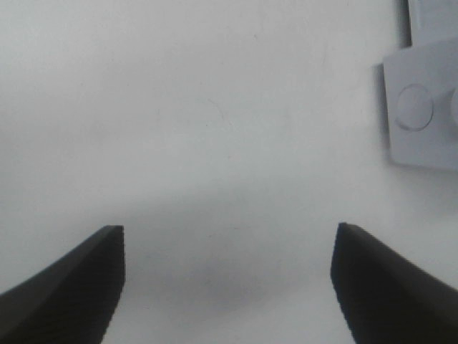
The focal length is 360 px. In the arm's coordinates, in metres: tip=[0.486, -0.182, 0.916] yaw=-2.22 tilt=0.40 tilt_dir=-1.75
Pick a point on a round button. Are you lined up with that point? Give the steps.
Round button: pixel (413, 115)
Going straight down, the gripper lands at: (147, 161)
Gap right in the image: about 0.209 m
Gap up in the image: about 0.034 m
Image right, in the arm's axes = (cos(yaw), sin(yaw)) = (cos(-2.22), sin(-2.22)) = (-0.605, -0.797)
Image up, in the arm's axes = (-sin(yaw), cos(yaw)) = (0.797, -0.605)
Move = gap right * image right + gap up * image up = 0.209 * (-0.605, -0.797) + 0.034 * (0.797, -0.605) = (-0.099, -0.187) m
New position = tip + move = (0.486, -0.182) + (-0.099, -0.187) = (0.387, -0.369) m
Distance to move = sqrt((-0.099)^2 + (-0.187)^2) = 0.212 m
Lined up (within 0.02 m)? 0.212 >= 0.02, so no
